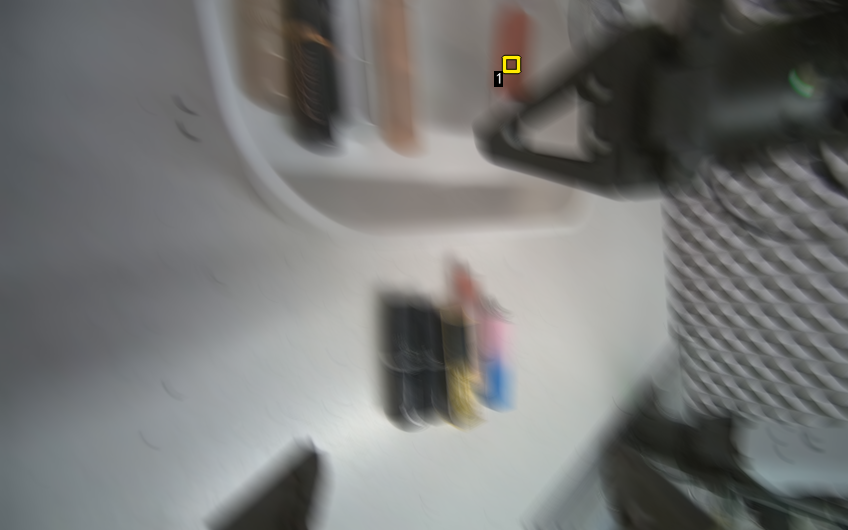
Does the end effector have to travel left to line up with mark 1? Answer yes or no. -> No
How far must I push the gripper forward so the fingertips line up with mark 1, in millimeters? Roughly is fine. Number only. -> 142
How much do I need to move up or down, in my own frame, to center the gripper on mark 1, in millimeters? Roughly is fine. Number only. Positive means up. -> 117
